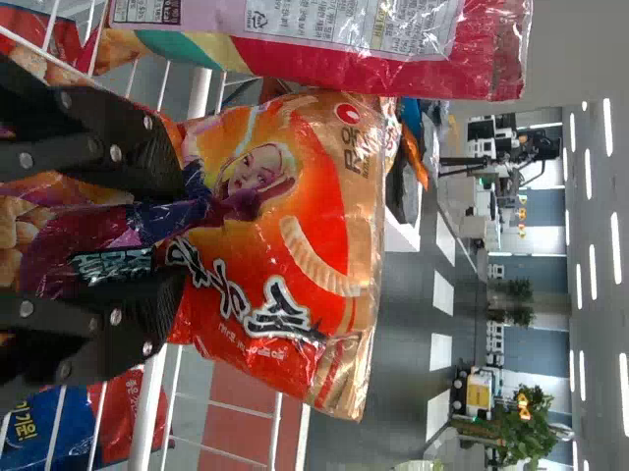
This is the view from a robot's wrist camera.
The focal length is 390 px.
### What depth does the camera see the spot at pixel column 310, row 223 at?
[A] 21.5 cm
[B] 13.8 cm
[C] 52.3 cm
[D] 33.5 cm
B

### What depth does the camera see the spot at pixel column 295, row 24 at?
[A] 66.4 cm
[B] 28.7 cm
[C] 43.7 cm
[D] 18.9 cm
D

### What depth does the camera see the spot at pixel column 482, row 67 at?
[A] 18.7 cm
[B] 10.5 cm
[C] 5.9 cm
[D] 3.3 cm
A

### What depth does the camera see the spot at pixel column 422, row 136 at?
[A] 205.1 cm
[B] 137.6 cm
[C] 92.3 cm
B

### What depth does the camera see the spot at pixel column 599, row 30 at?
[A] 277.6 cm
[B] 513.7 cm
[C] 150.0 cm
C

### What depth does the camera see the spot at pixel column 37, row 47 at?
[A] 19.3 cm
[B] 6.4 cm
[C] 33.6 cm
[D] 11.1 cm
A

